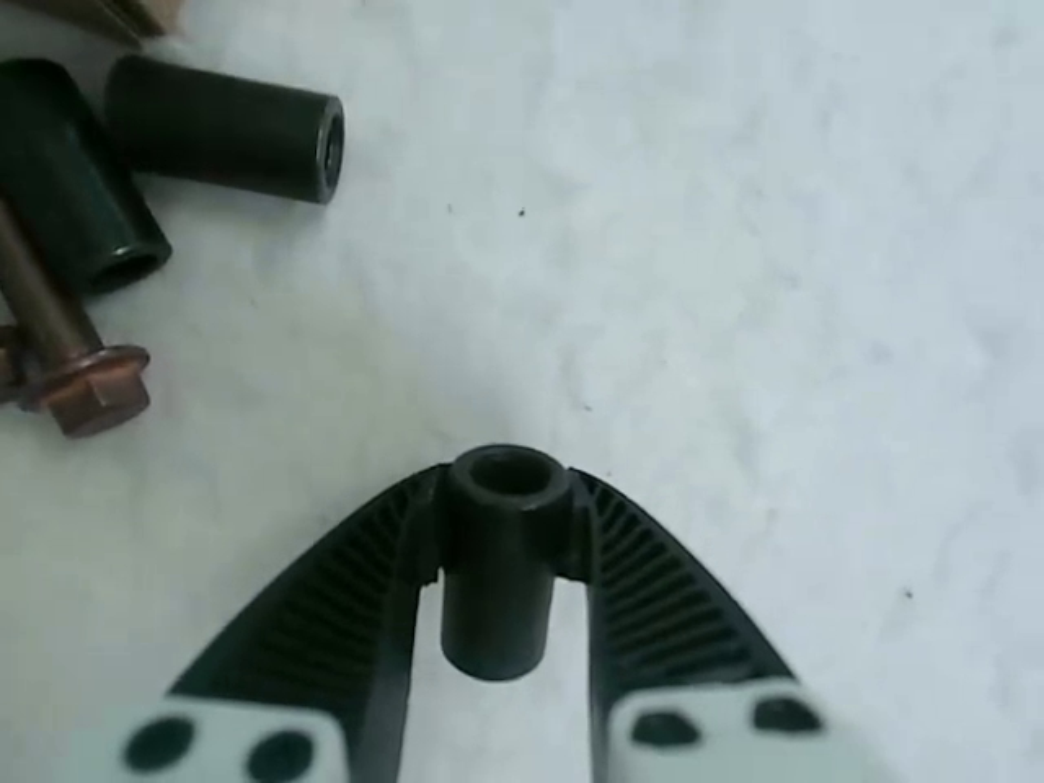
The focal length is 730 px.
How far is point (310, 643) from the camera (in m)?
0.09
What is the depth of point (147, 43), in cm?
13.9
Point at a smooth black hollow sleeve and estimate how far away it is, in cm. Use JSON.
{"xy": [186, 123], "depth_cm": 12.9}
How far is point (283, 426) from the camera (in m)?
0.15
